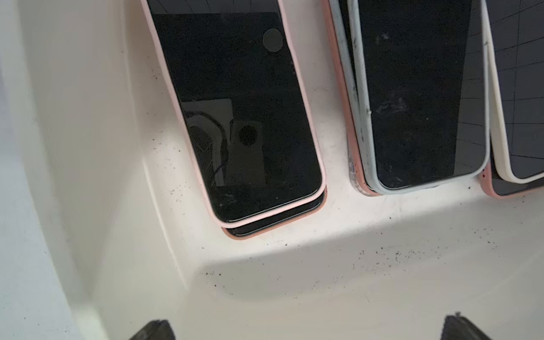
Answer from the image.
How far is the point at x=294, y=28 away from the point at x=239, y=122? (in cm)
Answer: 7
How far is the point at x=264, y=129 away from the point at x=250, y=166? (in cm)
Answer: 2
How far is the point at x=533, y=170 away from the point at x=538, y=306? (in cm)
Answer: 9
